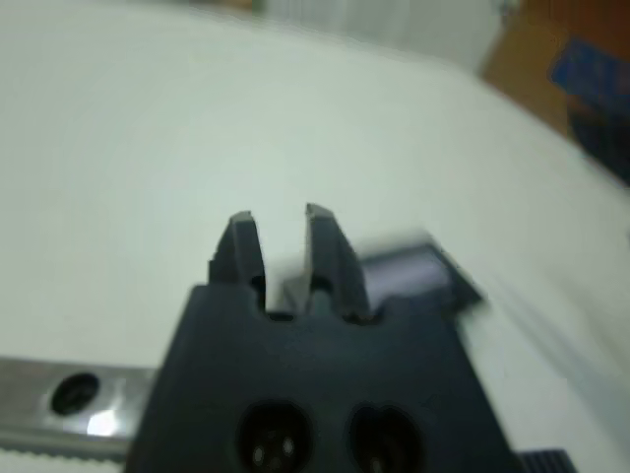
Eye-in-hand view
The camera sees the spot at (378, 69) at a depth of 22 inches.
Seen from the camera, the spot at (533, 179) lies at a depth of 16 inches.
The scene depth at the spot at (30, 88) is 9 inches.
